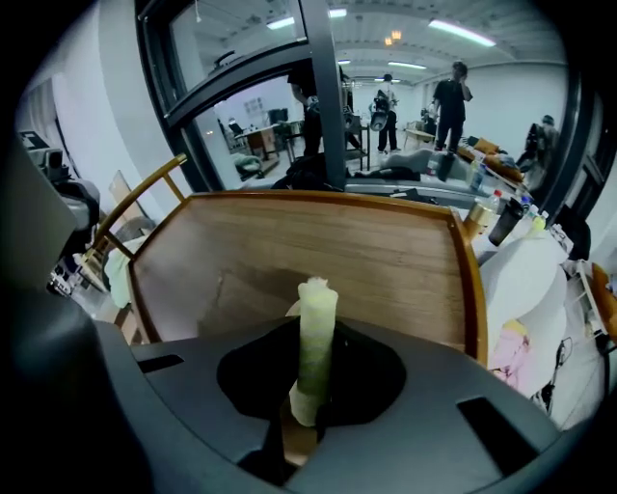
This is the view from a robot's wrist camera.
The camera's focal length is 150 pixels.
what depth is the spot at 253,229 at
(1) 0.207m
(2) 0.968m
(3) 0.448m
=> (1) 0.207m
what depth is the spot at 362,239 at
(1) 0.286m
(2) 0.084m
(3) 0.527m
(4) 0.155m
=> (4) 0.155m
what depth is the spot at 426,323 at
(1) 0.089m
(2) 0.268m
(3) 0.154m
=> (1) 0.089m
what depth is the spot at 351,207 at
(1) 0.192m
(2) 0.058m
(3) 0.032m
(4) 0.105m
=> (1) 0.192m
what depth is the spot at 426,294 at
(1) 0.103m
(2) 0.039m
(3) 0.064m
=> (1) 0.103m
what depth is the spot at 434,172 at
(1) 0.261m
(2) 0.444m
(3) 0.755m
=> (3) 0.755m
